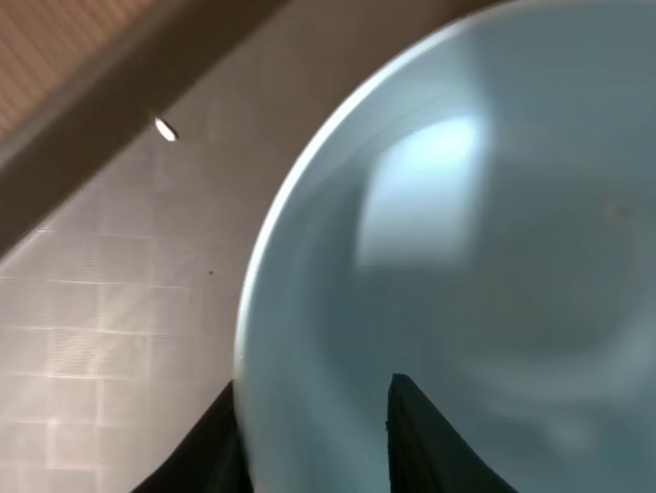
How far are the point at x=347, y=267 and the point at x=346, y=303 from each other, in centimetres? Close to 0.9 centimeters.
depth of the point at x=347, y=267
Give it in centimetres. Its depth is about 11.2 centimeters.
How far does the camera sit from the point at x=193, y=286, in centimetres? It's about 11.7 centimeters away.
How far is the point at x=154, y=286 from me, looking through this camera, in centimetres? About 11.7 centimeters.
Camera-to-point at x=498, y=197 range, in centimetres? Somewhere near 11.2 centimeters.
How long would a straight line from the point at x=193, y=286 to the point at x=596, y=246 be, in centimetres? Somewhere around 10.2 centimeters.
